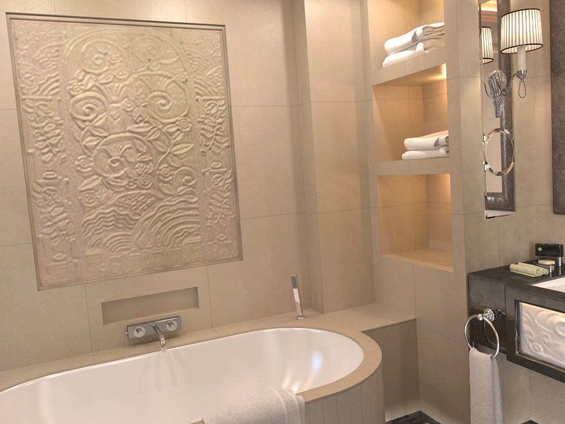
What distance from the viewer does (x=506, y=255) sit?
244 centimetres

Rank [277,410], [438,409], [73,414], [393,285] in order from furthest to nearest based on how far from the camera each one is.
[393,285], [438,409], [73,414], [277,410]

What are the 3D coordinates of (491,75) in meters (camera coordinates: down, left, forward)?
(-0.65, -1.00, 2.33)

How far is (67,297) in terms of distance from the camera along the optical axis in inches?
96.6

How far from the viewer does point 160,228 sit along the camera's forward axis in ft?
8.70

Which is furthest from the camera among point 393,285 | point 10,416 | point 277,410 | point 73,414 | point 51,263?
point 393,285

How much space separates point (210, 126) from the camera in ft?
8.98

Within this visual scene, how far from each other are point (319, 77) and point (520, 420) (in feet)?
7.02

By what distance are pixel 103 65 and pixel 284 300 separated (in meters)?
1.64

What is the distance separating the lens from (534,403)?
2.55 meters

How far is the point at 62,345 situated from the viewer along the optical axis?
2456 mm

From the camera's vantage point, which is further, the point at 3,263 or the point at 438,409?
the point at 438,409

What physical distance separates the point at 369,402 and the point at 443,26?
187 centimetres

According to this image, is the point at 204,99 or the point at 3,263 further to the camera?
the point at 204,99

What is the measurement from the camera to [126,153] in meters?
2.56

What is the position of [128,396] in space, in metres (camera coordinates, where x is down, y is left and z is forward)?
(0.90, 0.75, 2.39)

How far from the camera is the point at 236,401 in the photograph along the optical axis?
1798 mm

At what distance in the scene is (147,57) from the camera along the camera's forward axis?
8.45 ft

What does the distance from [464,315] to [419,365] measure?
51cm

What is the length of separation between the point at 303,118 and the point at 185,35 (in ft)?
2.63

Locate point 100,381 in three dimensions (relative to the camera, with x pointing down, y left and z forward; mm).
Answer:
(820, 878, 2364)

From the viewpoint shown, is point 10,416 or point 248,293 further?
point 248,293

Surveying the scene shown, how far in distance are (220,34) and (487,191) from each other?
64.9 inches
